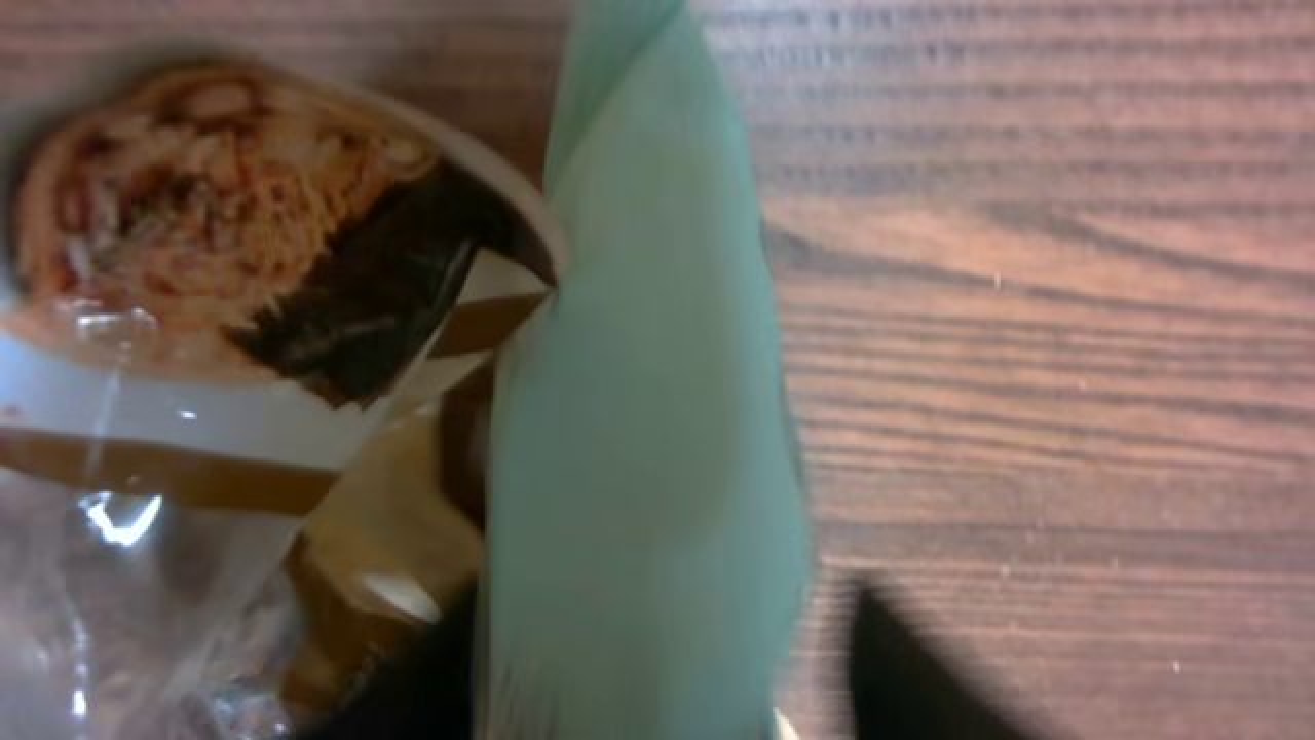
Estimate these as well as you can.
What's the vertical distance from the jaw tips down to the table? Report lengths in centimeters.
5.3 cm
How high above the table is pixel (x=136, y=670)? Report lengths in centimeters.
2.5 cm
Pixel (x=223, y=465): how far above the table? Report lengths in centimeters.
3.3 cm
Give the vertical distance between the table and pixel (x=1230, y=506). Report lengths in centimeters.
0.0 cm
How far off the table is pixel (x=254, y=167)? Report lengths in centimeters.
3.2 cm
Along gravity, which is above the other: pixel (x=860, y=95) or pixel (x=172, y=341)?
pixel (x=172, y=341)
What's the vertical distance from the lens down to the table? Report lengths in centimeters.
12.9 cm
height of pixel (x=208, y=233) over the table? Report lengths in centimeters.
3.3 cm
